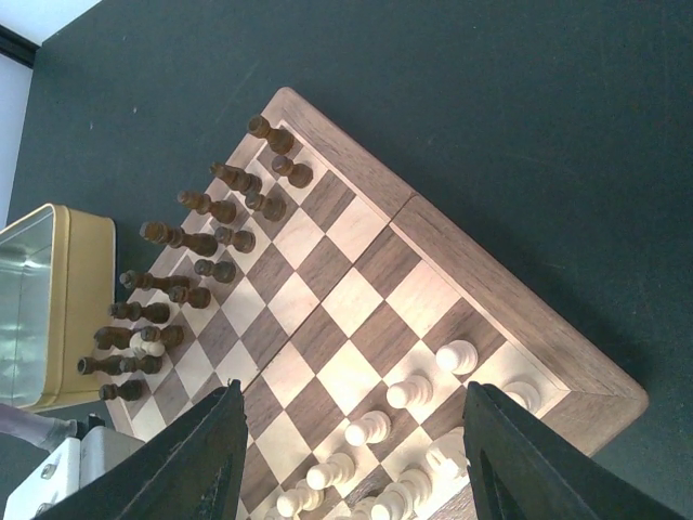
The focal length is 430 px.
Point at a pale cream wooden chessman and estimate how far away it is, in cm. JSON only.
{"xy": [371, 428], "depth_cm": 20.7}
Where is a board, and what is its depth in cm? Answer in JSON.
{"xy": [344, 300], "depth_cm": 24.6}
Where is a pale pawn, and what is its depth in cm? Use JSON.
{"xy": [338, 470], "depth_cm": 21.9}
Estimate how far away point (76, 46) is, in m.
0.565
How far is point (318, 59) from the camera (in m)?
0.327
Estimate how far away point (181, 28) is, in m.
0.437
